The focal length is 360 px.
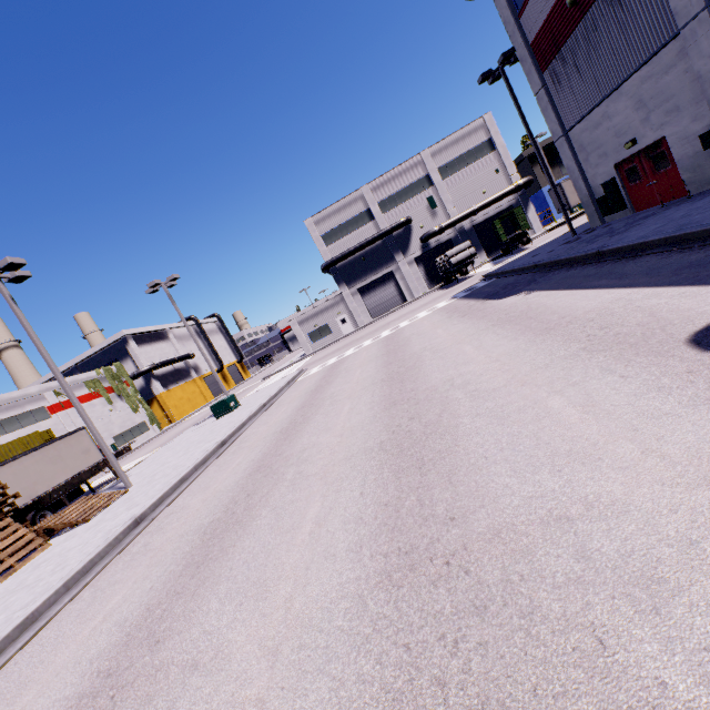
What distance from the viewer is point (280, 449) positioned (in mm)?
9516

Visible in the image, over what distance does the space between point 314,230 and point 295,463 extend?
4105cm

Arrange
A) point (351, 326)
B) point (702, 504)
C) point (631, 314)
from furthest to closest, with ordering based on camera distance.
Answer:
point (351, 326) > point (631, 314) > point (702, 504)

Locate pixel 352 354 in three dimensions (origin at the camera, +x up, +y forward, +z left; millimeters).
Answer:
(35, 22484, 176)

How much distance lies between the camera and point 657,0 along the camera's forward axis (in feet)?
36.5

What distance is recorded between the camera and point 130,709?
11.1ft

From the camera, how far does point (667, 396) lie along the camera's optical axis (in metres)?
3.73

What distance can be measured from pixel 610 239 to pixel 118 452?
1065 inches

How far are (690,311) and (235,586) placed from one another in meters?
7.40

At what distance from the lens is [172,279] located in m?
23.9

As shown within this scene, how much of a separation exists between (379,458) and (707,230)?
8988mm

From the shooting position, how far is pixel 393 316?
36.2m

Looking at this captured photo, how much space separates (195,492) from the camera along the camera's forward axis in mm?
9797

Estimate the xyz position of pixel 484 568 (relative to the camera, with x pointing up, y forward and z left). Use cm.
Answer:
(-173, 288, -105)

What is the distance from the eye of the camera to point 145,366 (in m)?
53.4

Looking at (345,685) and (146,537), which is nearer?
(345,685)

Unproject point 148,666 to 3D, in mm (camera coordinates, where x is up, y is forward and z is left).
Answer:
(-3368, 3842, 2239)

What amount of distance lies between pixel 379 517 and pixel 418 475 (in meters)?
0.80

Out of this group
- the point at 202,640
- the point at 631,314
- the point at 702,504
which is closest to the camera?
the point at 702,504

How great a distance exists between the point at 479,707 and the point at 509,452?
8.50 ft

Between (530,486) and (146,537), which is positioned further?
(146,537)

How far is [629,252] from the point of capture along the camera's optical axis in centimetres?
1038

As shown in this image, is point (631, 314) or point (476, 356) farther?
point (476, 356)
